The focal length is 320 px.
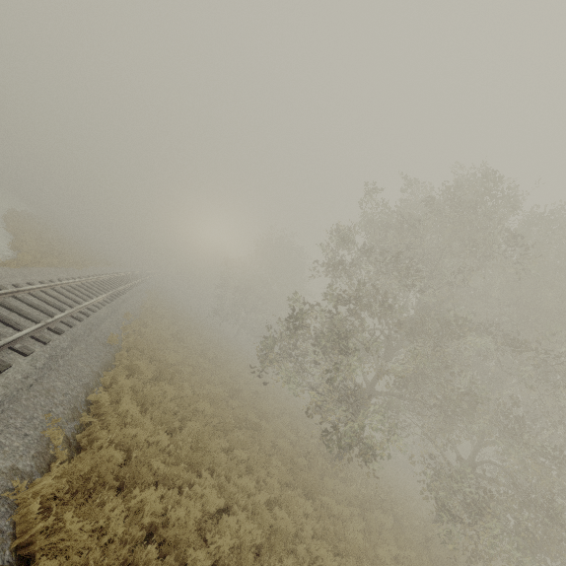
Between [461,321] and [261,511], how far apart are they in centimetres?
983

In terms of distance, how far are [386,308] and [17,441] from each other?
12.0 m

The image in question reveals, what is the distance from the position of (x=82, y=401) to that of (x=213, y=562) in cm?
454

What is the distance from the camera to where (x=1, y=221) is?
25.9 metres

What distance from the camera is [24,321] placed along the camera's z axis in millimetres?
9214

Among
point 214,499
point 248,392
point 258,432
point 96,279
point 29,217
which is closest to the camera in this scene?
point 214,499

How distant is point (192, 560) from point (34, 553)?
236 centimetres

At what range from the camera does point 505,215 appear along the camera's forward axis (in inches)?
577

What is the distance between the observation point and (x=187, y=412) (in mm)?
10930

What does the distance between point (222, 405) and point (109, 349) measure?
5.19 metres

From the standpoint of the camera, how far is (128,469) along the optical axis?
6.83 metres

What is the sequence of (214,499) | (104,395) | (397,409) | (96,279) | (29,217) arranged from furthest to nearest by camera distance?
(29,217) → (96,279) → (397,409) → (104,395) → (214,499)

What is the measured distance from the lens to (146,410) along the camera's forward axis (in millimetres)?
9956

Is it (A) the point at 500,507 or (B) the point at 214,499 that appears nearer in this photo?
(B) the point at 214,499

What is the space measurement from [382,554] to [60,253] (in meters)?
27.3

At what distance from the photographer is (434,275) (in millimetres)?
15119

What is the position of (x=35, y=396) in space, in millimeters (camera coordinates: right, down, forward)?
(-5038, 2311, 6639)

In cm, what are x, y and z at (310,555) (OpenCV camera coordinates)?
(69, 682, 811)

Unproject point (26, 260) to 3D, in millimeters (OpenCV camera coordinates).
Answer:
(-12490, -1098, 15683)

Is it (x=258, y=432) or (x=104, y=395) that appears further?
(x=258, y=432)

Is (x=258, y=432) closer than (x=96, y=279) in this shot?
Yes
